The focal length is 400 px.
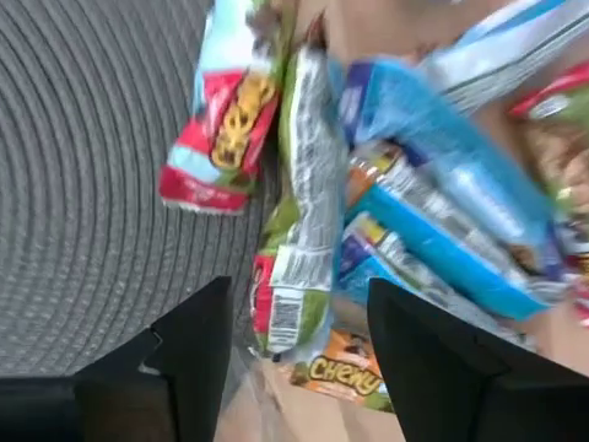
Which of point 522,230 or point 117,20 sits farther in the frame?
point 522,230

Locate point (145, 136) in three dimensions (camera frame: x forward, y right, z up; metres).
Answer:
(0.147, -0.056, 0.032)

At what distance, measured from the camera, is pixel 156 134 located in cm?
14.7

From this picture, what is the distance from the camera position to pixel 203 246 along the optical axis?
159 millimetres

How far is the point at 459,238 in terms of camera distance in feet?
0.54

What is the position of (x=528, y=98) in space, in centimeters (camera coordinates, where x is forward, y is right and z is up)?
(18.3, 10.3, 5.4)

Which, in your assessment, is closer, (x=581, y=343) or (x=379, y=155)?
(x=379, y=155)

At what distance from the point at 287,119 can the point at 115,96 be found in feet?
0.22

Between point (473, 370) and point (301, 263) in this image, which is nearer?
point (473, 370)

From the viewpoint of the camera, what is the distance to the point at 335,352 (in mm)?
171

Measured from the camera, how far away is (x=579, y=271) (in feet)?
0.65

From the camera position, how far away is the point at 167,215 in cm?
15.3

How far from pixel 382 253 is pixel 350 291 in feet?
0.07

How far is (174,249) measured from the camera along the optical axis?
15.6 centimetres

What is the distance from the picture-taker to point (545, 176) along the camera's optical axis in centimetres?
18.7

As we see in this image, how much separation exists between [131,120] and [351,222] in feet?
0.30
